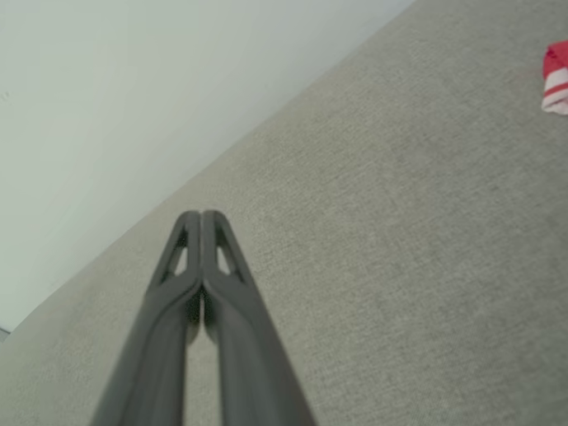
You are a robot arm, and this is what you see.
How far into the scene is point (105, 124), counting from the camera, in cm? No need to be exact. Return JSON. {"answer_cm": 63}
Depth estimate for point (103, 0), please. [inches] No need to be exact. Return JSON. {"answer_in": 20}
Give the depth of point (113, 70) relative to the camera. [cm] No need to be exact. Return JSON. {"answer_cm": 58}
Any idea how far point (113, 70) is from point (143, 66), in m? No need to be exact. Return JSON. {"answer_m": 0.05}
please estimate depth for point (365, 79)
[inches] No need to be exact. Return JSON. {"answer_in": 15}
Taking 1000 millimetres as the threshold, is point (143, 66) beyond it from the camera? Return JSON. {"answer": false}
